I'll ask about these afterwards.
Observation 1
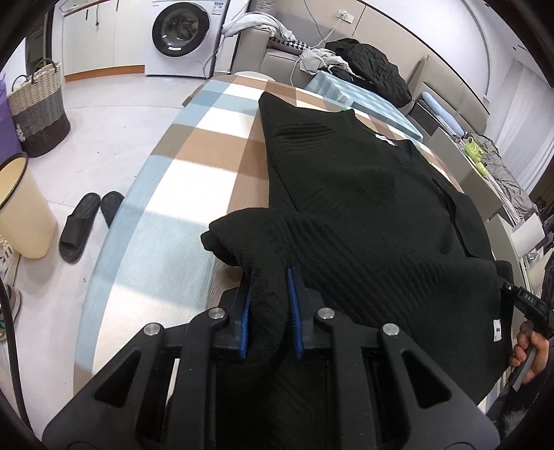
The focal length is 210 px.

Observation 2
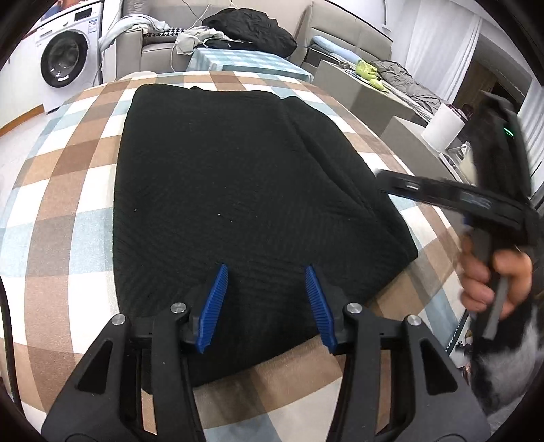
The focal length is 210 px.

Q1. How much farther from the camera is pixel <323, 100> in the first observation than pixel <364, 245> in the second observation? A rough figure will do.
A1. 0.23 meters.

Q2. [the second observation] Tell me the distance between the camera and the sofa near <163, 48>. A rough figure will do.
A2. ~1.13 meters.

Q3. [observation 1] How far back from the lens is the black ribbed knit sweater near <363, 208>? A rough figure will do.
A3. ~0.20 meters.

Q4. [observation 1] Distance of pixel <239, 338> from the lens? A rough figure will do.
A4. ~0.07 meters.

